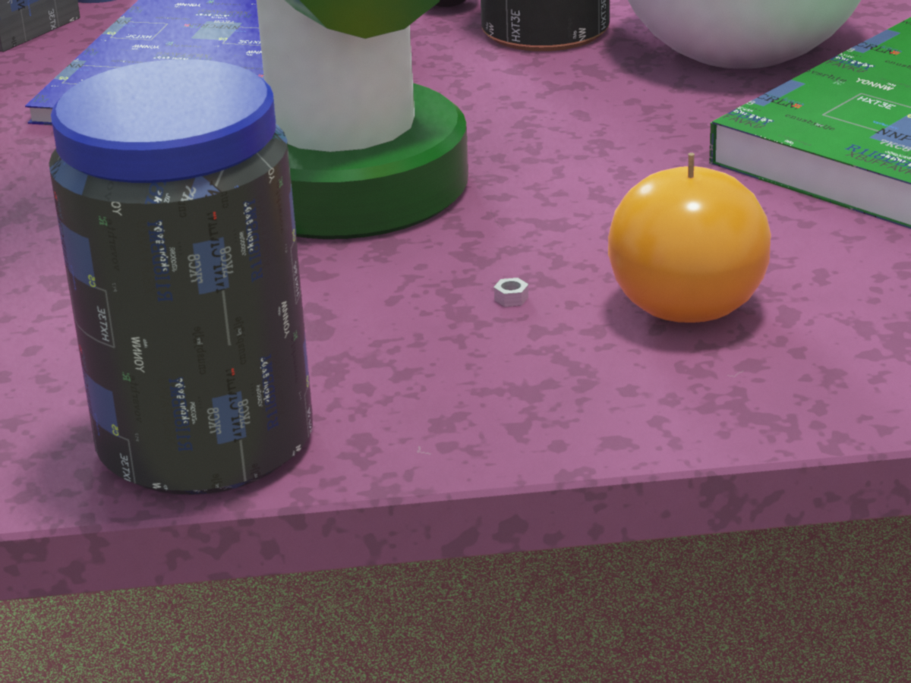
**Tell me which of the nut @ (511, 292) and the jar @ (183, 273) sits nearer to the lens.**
the jar

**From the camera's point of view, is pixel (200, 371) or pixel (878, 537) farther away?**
pixel (878, 537)

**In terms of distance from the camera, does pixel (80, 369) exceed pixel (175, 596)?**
no

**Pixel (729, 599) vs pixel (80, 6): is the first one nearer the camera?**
no

